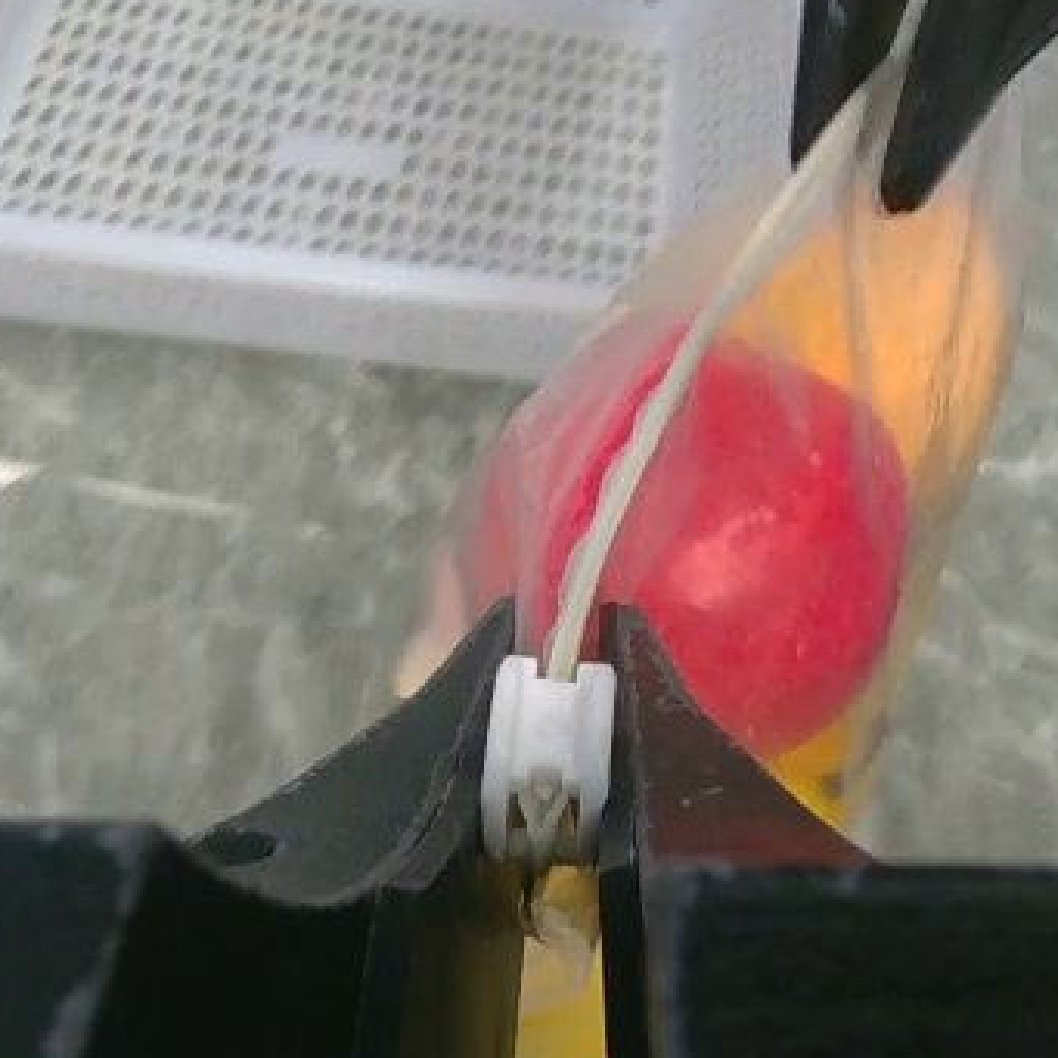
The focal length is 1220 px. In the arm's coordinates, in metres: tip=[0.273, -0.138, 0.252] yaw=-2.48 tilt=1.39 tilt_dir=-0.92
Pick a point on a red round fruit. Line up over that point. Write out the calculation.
Red round fruit: at (758, 550)
Where the gripper would land: (518, 945)
Error right in the picture ≈ 0.030 m
Error up in the picture ≈ 0.029 m
Picture right, in the arm's axes = (cos(yaw), sin(yaw)) = (cos(-2.48), sin(-2.48)) = (-0.789, -0.614)
Picture up, in the arm's axes = (-sin(yaw), cos(yaw)) = (0.614, -0.789)
Move = error right · picture right + error up · picture up = 0.030 · (-0.789, -0.614) + 0.029 · (0.614, -0.789) = (-0.006, -0.041) m
New position = tip + move = (0.273, -0.138) + (-0.006, -0.041) = (0.267, -0.179) m
Distance to move = √((-0.006)² + (-0.041)²) = 0.041 m
Lined up before the move (within 0.02 m)? 0.041 ≥ 0.02, so no
